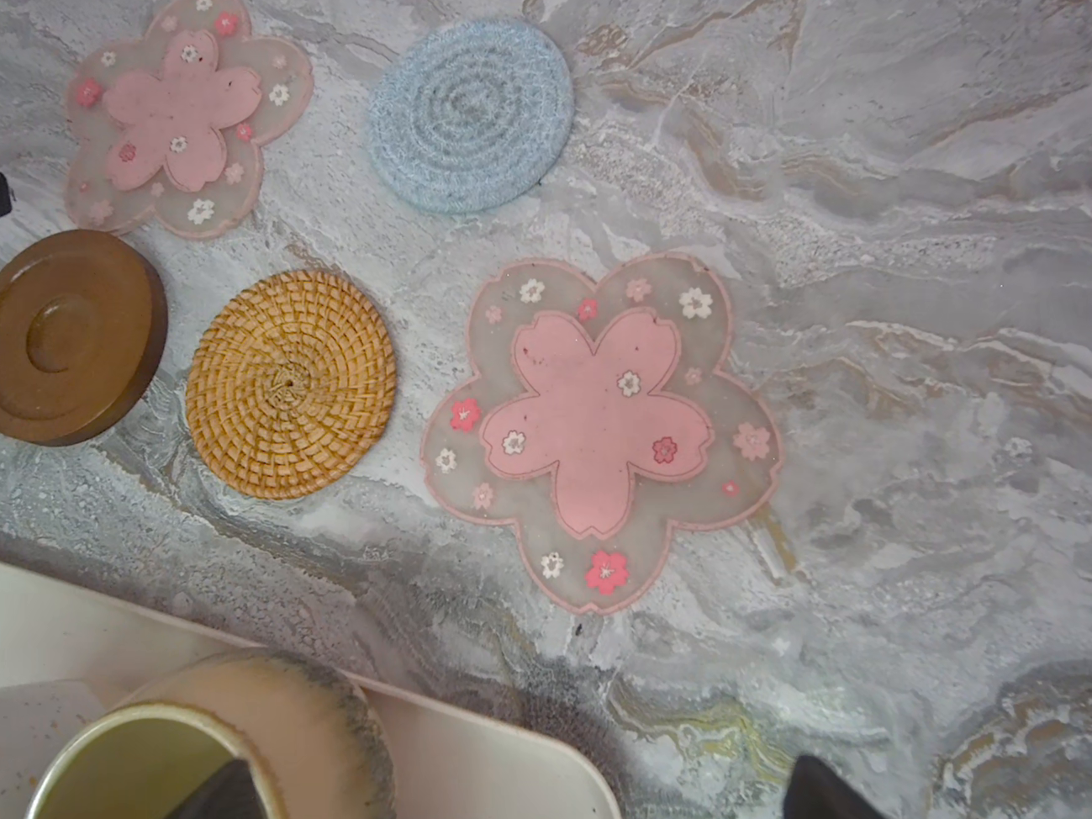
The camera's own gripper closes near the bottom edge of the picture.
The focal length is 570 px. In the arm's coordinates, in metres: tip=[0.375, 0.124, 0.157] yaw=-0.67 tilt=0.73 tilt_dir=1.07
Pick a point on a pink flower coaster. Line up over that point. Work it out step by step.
Pink flower coaster: pixel (598, 443)
Where the gripper would land: (563, 690)
Error right in the picture ≈ 0.018 m
Error up in the picture ≈ 0.096 m
Picture right, in the arm's axes = (cos(yaw), sin(yaw)) = (cos(-0.67), sin(-0.67)) = (0.784, -0.621)
Picture up, in the arm's axes = (-sin(yaw), cos(yaw)) = (0.621, 0.784)
Move = error right · picture right + error up · picture up = 0.018 · (0.784, -0.621) + 0.096 · (0.621, 0.784) = (0.074, 0.064) m
Goal = tip + move = (0.375, 0.124) + (0.074, 0.064) = (0.449, 0.188) m
Distance to move = √(0.074² + 0.064²) = 0.098 m
Lined up to begin with (within 0.02 m)? 0.098 ≥ 0.02, so no
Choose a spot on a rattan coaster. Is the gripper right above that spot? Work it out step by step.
Rattan coaster: pixel (290, 383)
Where the gripper would land: (563, 690)
Error right in the picture ≈ -0.129 m
Error up in the picture ≈ 0.131 m
Picture right, in the arm's axes = (cos(yaw), sin(yaw)) = (cos(-0.67), sin(-0.67)) = (0.784, -0.621)
Picture up, in the arm's axes = (-sin(yaw), cos(yaw)) = (0.621, 0.784)
Move = error right · picture right + error up · picture up = -0.129 · (0.784, -0.621) + 0.131 · (0.621, 0.784) = (-0.020, 0.183) m
Goal = tip + move = (0.375, 0.124) + (-0.020, 0.183) = (0.355, 0.307) m
Distance to move = √((-0.020)² + 0.183²) = 0.184 m
Lined up (within 0.02 m)? 0.184 ≥ 0.02, so no
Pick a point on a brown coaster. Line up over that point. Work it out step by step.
Brown coaster: pixel (66, 330)
Where the gripper would land: (563, 690)
Error right in the picture ≈ -0.258 m
Error up in the picture ≈ 0.166 m
Picture right, in the arm's axes = (cos(yaw), sin(yaw)) = (cos(-0.67), sin(-0.67)) = (0.784, -0.621)
Picture up, in the arm's axes = (-sin(yaw), cos(yaw)) = (0.621, 0.784)
Move = error right · picture right + error up · picture up = -0.258 · (0.784, -0.621) + 0.166 · (0.621, 0.784) = (-0.099, 0.290) m
Goal = tip + move = (0.375, 0.124) + (-0.099, 0.290) = (0.276, 0.414) m
Distance to move = √((-0.099)² + 0.290²) = 0.306 m
Lined up to begin with (within 0.02 m)? 0.306 ≥ 0.02, so no
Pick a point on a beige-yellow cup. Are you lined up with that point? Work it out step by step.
Beige-yellow cup: pixel (262, 705)
Where the gripper would land: (563, 690)
Error right in the picture ≈ -0.084 m
Error up in the picture ≈ 0.003 m
Picture right, in the arm's axes = (cos(yaw), sin(yaw)) = (cos(-0.67), sin(-0.67)) = (0.784, -0.621)
Picture up, in the arm's axes = (-sin(yaw), cos(yaw)) = (0.621, 0.784)
Move = error right · picture right + error up · picture up = -0.084 · (0.784, -0.621) + 0.003 · (0.621, 0.784) = (-0.064, 0.055) m
Goal = tip + move = (0.375, 0.124) + (-0.064, 0.055) = (0.311, 0.179) m
Distance to move = √((-0.064)² + 0.055²) = 0.084 m
Lined up (within 0.02 m)? 0.084 ≥ 0.02, so no
